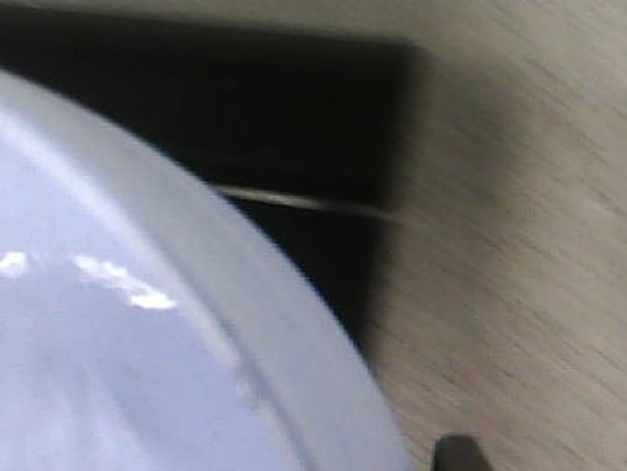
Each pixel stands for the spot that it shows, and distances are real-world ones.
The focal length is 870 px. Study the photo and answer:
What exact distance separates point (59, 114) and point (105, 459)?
0.259 ft

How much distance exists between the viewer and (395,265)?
32.2cm

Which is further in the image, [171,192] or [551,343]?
[551,343]

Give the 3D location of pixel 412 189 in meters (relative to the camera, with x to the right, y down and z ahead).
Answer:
(0.038, -0.018, 0.332)

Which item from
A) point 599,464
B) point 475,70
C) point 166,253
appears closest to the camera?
point 166,253

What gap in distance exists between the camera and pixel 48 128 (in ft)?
0.331

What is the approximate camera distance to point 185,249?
0.097m

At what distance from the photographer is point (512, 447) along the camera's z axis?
0.955 ft

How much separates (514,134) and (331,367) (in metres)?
0.240

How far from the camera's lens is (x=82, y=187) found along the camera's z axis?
99 mm

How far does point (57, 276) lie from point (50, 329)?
0.035 ft

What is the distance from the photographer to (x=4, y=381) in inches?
6.43

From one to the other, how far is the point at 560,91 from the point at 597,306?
0.084m

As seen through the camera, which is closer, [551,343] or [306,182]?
[551,343]

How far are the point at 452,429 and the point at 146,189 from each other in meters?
0.223

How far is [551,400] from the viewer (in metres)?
0.292

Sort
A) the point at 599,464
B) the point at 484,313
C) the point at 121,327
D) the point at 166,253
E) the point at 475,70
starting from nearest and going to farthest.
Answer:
the point at 166,253 < the point at 121,327 < the point at 599,464 < the point at 484,313 < the point at 475,70

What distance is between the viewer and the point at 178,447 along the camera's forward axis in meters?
0.157

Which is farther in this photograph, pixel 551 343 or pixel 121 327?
pixel 551 343

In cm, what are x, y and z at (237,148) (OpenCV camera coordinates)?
(-3.0, -3.5, 35.5)

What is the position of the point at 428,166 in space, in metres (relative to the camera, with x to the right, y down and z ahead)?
(0.044, -0.027, 0.333)

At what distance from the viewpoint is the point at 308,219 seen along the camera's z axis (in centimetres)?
33.7

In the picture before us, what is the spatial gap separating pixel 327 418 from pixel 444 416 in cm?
21.8
